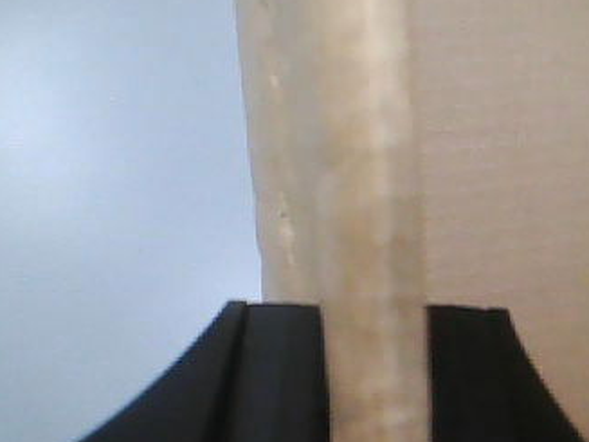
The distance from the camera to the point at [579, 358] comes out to 13.1 in.
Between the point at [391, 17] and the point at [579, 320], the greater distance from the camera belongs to the point at [579, 320].
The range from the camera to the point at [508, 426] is 3.6 in.
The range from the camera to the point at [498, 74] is 12.5 in.
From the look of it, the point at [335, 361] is 4.1 in from the camera.
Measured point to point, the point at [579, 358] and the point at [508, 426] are 10.2 in apart.
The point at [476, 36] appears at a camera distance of 12.5 in.
